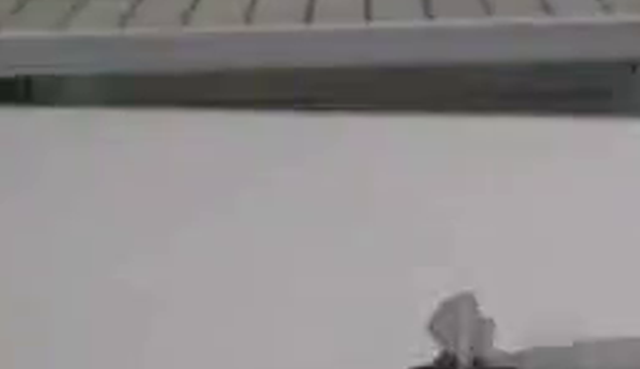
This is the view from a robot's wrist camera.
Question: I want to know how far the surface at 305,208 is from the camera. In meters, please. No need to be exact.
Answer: 0.36 m

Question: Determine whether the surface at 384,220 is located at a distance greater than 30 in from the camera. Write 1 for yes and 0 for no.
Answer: 0

